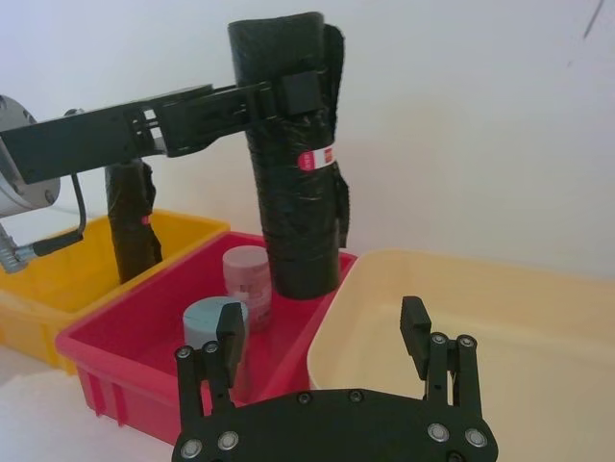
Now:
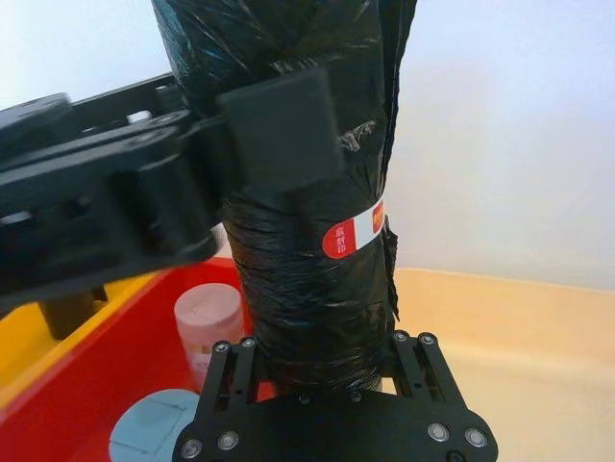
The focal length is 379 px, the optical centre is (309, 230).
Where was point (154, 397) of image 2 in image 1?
[210, 299]
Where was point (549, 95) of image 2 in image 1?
[510, 121]
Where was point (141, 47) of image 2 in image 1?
[209, 76]
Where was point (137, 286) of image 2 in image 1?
[193, 247]
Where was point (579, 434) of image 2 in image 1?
[524, 378]
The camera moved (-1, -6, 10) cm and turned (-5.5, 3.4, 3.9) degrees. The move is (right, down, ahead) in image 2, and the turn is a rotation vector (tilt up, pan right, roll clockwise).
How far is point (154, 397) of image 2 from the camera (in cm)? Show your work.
Match in image 1: (210, 299)
Lens distortion: small
Without the rotation = (210, 299) rotated by (5.5, -3.4, -3.9) degrees = (191, 270)
Parallax in y = 270 - 397 = -127 px
Pixels from centre = 270 - 230 = 40 px
Depth = (focal length * move down - pixels from centre * move ahead) / parallax = (379 * (-6) - 40 * 10) / (-127) = (-2274 - 400) / (-127) = -2674 / (-127) = 21.1 cm
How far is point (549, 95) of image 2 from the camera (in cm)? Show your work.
Match in image 1: (510, 121)
Lens distortion: small
Without the rotation = (510, 121) rotated by (5.5, -3.4, -3.9) degrees = (479, 71)
Parallax in x = 479 - 549 = -70 px
Pixels from centre = 479 - 309 = 170 px
Depth = (focal length * move right - pixels from centre * move ahead) / parallax = (379 * (-1) - 170 * 10) / (-70) = (-379 - 1700) / (-70) = -2079 / (-70) = 29.7 cm
